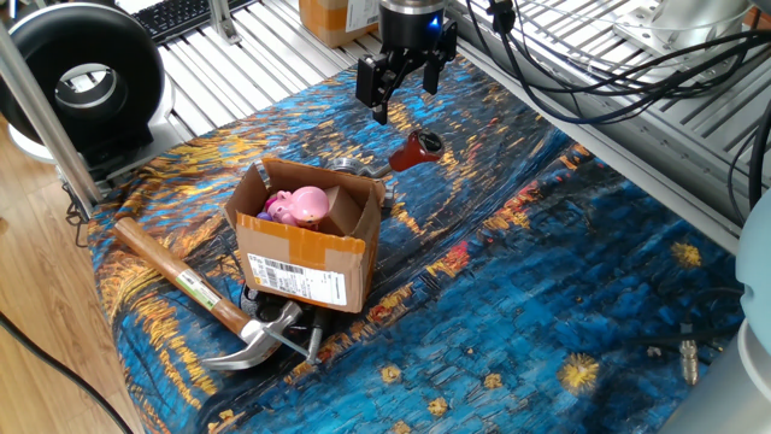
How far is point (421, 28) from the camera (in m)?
0.615
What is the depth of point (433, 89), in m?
0.755
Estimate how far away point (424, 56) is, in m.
0.675
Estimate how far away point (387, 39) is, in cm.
63.7
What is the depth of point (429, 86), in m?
0.757
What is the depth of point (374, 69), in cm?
63.7
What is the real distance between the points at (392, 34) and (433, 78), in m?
0.130
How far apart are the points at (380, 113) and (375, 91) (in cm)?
5.0
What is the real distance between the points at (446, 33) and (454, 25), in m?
0.014
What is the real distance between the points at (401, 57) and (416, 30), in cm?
4.9
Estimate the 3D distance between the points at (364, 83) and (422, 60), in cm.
8.5
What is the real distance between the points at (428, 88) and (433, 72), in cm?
3.0
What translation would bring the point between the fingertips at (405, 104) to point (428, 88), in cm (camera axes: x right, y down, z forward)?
3.2, -2.5, 1.6
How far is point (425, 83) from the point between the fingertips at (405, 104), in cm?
4.4
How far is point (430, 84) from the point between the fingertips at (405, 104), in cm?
4.5
